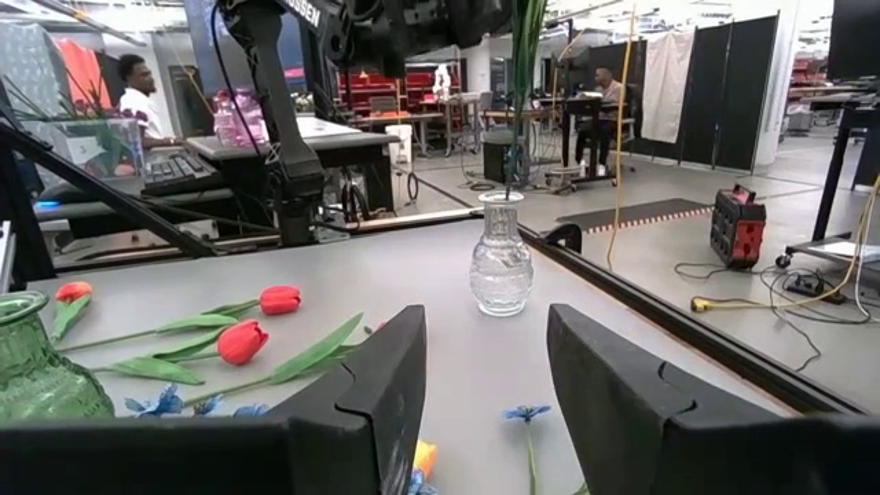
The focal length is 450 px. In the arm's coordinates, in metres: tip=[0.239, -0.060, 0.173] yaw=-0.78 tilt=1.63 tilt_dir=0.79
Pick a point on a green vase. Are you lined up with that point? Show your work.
Green vase: pixel (50, 389)
Where the gripper would land, going straight down: below the image
Offset right in the image ≈ -0.258 m
Offset up in the image ≈ 0.136 m
Image right, in the arm's axes = (cos(yaw), sin(yaw)) = (cos(-0.78), sin(-0.78)) = (0.711, -0.703)
Image up, in the arm's axes = (-sin(yaw), cos(yaw)) = (0.703, 0.711)
Move = offset right × image right + offset up × image up = -0.258 × (0.711, -0.703) + 0.136 × (0.703, 0.711) = (-0.088, 0.278) m
New position = tip + move = (0.239, -0.060) + (-0.088, 0.278) = (0.151, 0.218) m
Length of the move = √((-0.088)² + 0.278²) = 0.292 m
Lined up (within 0.02 m)? 0.292 ≥ 0.02, so no
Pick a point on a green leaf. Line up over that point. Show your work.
Green leaf: pixel (322, 349)
Where the gripper would land, going straight down: below the image
Offset right in the image ≈ -0.133 m
Offset up in the image ≈ 0.275 m
Image right, in the arm's axes = (cos(yaw), sin(yaw)) = (cos(-0.78), sin(-0.78)) = (0.711, -0.703)
Image up, in the arm's axes = (-sin(yaw), cos(yaw)) = (0.703, 0.711)
Move = offset right × image right + offset up × image up = -0.133 × (0.711, -0.703) + 0.275 × (0.703, 0.711) = (0.099, 0.289) m
New position = tip + move = (0.239, -0.060) + (0.099, 0.289) = (0.338, 0.229) m
Length of the move = √(0.099² + 0.289²) = 0.305 m
Lined up already (within 0.02 m)? 0.305 ≥ 0.02, so no
